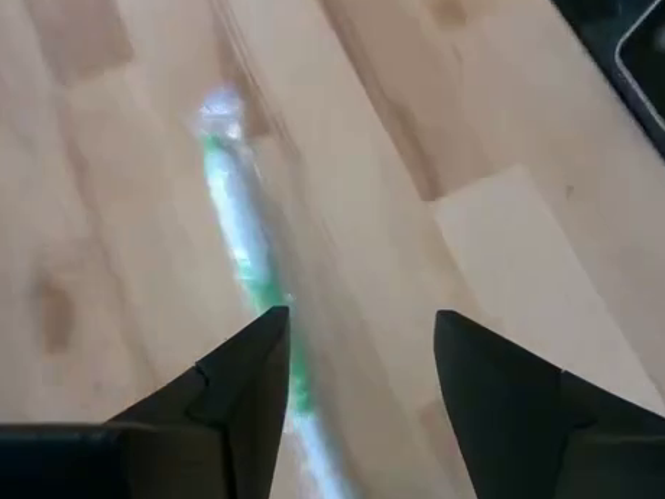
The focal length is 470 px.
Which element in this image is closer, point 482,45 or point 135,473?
point 135,473

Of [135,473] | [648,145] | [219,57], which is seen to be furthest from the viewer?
[219,57]

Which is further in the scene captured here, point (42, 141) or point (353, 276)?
point (42, 141)

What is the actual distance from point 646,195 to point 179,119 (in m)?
0.195

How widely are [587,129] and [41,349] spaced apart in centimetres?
23.8

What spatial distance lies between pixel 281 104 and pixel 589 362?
0.159 m

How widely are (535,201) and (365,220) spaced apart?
2.68 inches

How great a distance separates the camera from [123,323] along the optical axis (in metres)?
0.183

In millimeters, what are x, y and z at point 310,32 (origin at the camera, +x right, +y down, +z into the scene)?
(-10, -98, 213)

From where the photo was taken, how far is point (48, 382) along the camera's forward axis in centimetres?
17.8

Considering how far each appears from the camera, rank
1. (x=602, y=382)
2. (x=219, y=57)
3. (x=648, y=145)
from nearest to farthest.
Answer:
(x=602, y=382)
(x=648, y=145)
(x=219, y=57)

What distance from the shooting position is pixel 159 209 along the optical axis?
0.638 feet

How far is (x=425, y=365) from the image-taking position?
0.173 m

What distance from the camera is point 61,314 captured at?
185mm

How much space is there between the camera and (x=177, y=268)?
0.187m

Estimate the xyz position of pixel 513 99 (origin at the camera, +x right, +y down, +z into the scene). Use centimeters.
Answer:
(7.6, -6.3, 19.9)

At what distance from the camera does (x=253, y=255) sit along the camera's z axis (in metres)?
0.186

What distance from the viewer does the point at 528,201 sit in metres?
0.188

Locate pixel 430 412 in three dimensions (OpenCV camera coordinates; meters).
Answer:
(0.035, 0.059, 0.169)

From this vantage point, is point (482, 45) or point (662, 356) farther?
point (482, 45)

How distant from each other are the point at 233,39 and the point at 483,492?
0.205 metres

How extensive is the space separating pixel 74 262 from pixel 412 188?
0.467ft

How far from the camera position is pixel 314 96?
0.205 m
